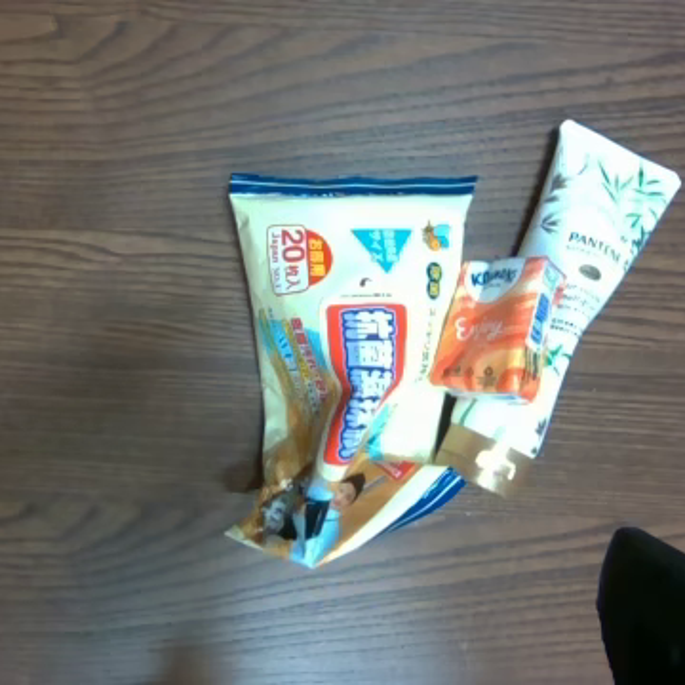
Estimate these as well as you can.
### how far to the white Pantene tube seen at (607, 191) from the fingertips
about 33.4 cm

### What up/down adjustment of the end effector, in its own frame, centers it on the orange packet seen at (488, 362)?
8.1 cm down

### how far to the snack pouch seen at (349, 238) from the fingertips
about 25.3 cm

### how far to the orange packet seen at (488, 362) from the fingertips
about 26.3 cm

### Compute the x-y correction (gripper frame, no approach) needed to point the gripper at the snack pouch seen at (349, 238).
4.5 cm right, then 2.2 cm down

